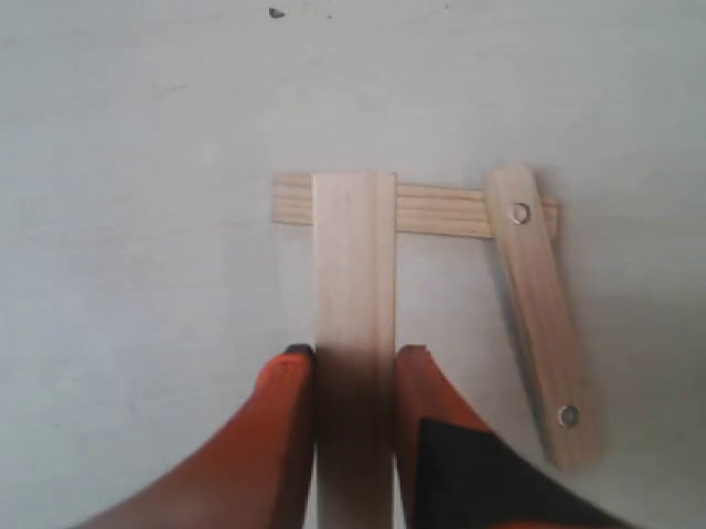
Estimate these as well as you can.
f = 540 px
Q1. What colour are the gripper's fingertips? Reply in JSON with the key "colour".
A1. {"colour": "red"}

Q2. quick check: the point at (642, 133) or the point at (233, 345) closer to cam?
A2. The point at (233, 345).

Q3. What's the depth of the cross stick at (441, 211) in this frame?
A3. Around 0.206 m.

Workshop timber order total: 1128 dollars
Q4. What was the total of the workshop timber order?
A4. 1128 dollars

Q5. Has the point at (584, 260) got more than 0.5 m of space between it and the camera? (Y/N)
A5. N.

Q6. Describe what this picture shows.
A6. A gripper is around an upright wooden strip that lies across a horizontal slat, with a slanted strip at the slat's right end, all on a pale surface.

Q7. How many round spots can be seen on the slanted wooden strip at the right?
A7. Two round spots

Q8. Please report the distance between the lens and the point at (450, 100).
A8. Around 0.217 m.

